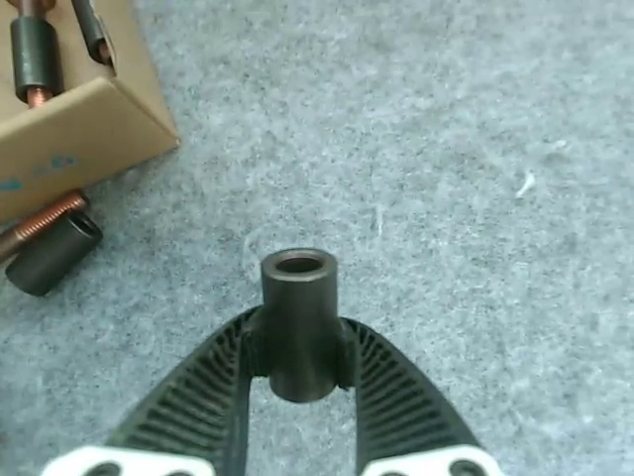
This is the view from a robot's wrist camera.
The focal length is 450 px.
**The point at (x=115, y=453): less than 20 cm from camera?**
Yep.

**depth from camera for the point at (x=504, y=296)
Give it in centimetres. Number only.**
16.8

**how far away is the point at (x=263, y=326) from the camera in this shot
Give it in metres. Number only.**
0.112

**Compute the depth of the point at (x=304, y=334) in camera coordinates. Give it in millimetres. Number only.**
106

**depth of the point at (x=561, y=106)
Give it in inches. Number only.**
7.0

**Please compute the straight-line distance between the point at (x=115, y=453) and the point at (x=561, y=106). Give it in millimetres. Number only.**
186

